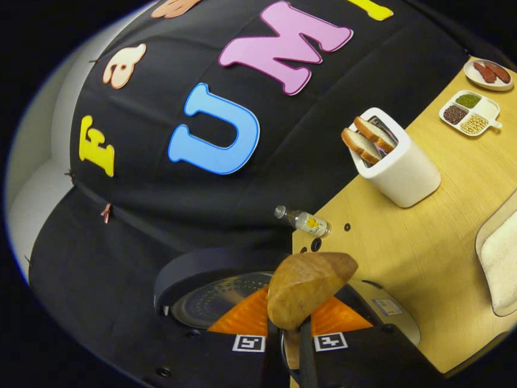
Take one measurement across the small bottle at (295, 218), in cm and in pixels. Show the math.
True span ≈ 19.4 cm
Edges: (274, 209), (328, 232)
Span in the image = √((328 - 274)² + (232 - 209)²) = 59 px
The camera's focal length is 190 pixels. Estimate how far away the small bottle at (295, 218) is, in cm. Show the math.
Depth = focal length × true span / span in the image = 190 × 19.4 / 59 = 62.5 cm
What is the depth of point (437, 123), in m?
0.36
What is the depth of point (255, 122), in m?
0.54
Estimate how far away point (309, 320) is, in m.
0.08
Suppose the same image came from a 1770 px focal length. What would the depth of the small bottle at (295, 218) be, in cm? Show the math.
Depth = focal length × true span / span in the image = 1770 × 19.4 / 59 = 582.0 cm
